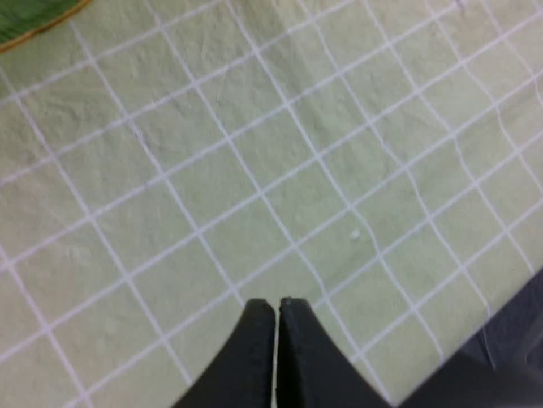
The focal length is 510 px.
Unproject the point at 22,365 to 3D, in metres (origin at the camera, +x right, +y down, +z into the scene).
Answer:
(-0.132, 0.086, 0.271)

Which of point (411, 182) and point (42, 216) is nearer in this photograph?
point (42, 216)

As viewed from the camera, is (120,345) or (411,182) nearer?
(120,345)

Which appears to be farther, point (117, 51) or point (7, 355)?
point (117, 51)

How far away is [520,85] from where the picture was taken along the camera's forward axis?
0.41 metres

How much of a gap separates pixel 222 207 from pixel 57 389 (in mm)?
138

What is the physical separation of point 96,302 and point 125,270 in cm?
2.4

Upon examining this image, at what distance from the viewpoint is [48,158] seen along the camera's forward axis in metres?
0.30

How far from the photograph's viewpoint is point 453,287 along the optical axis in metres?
0.36

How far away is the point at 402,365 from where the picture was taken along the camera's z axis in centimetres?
33.4

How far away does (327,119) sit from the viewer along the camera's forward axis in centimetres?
35.7

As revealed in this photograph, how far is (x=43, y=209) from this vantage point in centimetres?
29.0

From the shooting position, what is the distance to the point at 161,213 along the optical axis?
310 mm

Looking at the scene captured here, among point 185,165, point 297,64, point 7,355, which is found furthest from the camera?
point 297,64

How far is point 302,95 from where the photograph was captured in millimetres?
354

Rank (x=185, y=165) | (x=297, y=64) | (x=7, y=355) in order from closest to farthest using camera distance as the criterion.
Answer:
(x=7, y=355) < (x=185, y=165) < (x=297, y=64)

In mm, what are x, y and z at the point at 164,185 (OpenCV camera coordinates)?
(-66, -11, 314)

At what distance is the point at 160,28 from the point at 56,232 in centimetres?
14.5

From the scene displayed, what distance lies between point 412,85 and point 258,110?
0.405ft

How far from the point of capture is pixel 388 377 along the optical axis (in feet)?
1.08

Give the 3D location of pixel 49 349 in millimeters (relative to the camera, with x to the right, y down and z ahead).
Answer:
(-120, 79, 276)

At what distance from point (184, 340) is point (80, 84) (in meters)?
0.17

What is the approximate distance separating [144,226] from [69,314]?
0.210 feet
